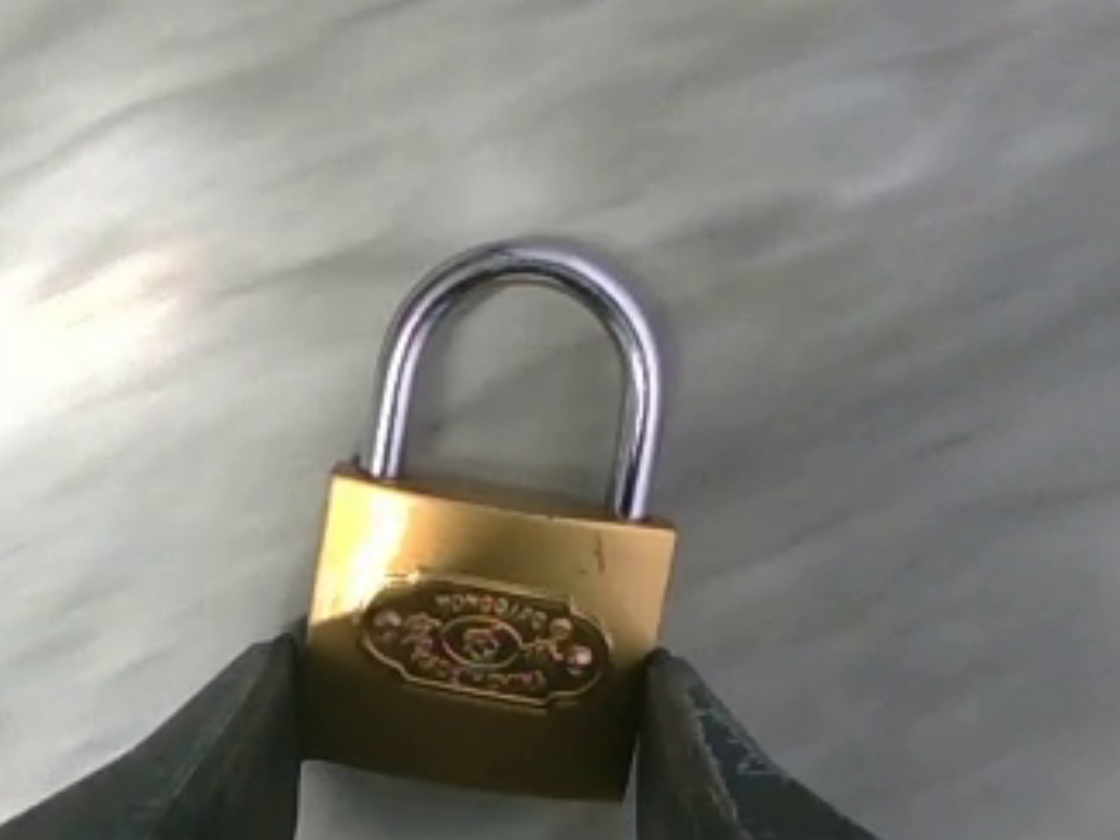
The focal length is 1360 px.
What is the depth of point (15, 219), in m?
0.14
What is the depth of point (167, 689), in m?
0.15
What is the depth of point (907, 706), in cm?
15.2
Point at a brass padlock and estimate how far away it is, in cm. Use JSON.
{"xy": [485, 620], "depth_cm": 13.9}
